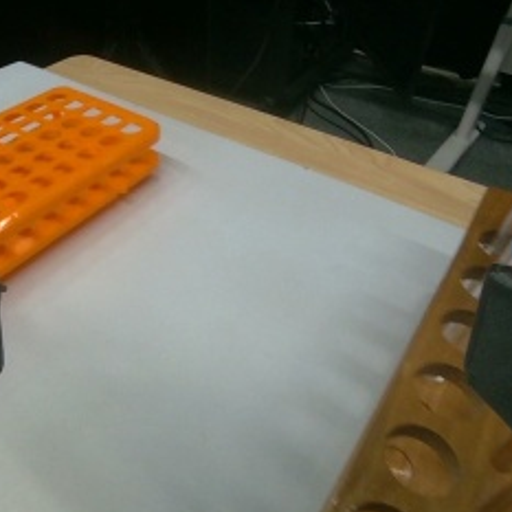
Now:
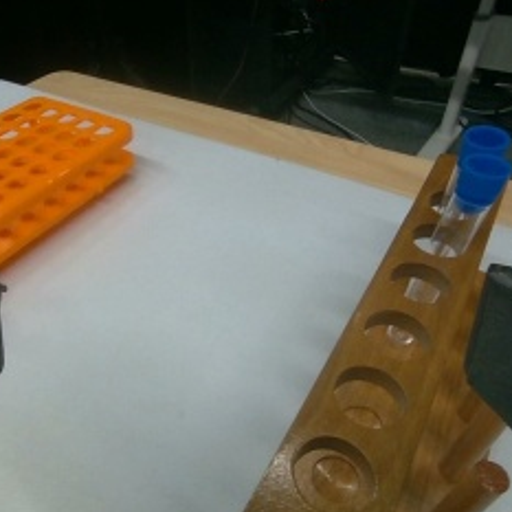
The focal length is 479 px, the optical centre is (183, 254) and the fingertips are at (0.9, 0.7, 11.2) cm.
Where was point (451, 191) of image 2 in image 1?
[510, 236]
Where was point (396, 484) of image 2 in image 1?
out of view
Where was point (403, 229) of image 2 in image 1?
[452, 270]
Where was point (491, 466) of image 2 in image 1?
out of view
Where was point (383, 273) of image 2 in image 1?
[432, 318]
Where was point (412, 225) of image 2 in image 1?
[461, 266]
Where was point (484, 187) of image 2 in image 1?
out of view
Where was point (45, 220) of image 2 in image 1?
[67, 220]
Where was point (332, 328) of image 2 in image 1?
[361, 354]
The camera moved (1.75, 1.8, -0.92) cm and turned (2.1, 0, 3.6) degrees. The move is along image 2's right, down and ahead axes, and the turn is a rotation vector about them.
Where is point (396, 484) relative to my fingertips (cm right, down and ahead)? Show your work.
In image 1: out of view, so can't triangulate
Depth ≈ 13.5 cm
Right of the camera ≈ 6.1 cm
Down from the camera ≈ 6.6 cm
Offset = (right, down, depth) − fingertips = (6.1, 6.6, 13.5) − (0.9, 0.7, 11.2) = (5.2, 5.9, 2.3) cm
Between the fingers? no
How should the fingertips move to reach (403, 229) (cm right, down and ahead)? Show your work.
In image 1: (452, 270)
Lens distortion: small
With the camera's turn undone = (452, 270) rotated by (-2.1, 0, -3.6) degrees = (453, 271)
Shift in x = 453 − 403 = 50 px
Pixels from centre = 453 − 183 = 270 px
Depth = (focal length × move right − pixels from centre × move ahead) ÷ shift = (479 × 1.75 − 270 × (-0.92)) ÷ 50 = (838.25 − (-248.4)) ÷ 50 = 1086.65 ÷ 50 = 21.7 cm
Right of the camera = (x − centre x) × depth ÷ focal length = (403 − 183) × 21.7 ÷ 479 = 10.0 cm
Down from the camera = (y − centre y) × depth ÷ focal length = (229 − 254) × 21.7 ÷ 479 = -1.1 cm
Offset = (right, down, depth) − fingertips = (10.0, -1.1, 21.7) − (0.9, 0.7, 11.2) = (9.1, -1.8, 10.5) cm
Between the fingers? no
